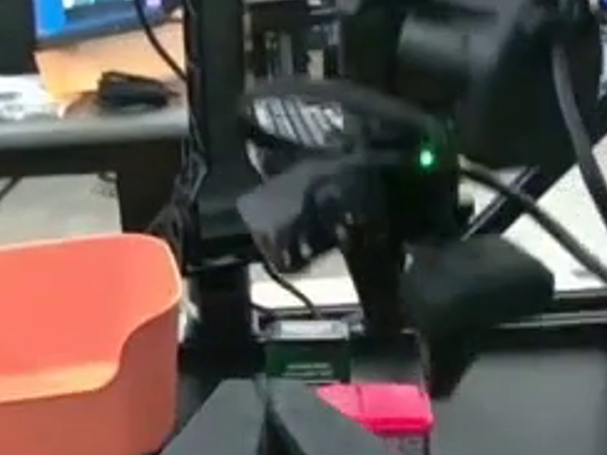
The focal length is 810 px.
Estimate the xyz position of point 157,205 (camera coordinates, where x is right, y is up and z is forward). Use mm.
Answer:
(-192, 29, 1041)

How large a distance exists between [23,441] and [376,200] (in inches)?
11.35

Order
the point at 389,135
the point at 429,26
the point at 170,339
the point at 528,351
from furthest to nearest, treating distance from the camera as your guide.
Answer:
1. the point at 528,351
2. the point at 170,339
3. the point at 389,135
4. the point at 429,26

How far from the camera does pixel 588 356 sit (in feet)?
2.288

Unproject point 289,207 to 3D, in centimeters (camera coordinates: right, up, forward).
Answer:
(-0.8, 1.0, 40.2)

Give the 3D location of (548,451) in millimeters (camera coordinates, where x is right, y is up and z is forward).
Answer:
(164, -153, 569)

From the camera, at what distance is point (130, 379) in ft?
1.696

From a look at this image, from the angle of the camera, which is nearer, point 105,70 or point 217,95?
point 217,95

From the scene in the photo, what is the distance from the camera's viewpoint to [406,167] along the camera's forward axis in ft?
1.319

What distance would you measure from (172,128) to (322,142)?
608mm

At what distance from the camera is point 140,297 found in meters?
0.652

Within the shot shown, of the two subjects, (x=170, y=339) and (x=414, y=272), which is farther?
(x=170, y=339)

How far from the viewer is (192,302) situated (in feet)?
2.300

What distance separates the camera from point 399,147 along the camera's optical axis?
0.399 m

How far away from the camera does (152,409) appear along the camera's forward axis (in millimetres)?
543

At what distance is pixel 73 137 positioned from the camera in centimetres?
100.9

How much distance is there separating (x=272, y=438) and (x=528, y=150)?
10.57 inches

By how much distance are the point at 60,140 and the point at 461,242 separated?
0.731 metres

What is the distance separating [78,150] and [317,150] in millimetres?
661

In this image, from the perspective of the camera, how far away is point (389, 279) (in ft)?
1.626

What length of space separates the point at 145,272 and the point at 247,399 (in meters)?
0.562

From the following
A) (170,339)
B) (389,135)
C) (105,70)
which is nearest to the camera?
(389,135)

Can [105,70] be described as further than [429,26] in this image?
Yes
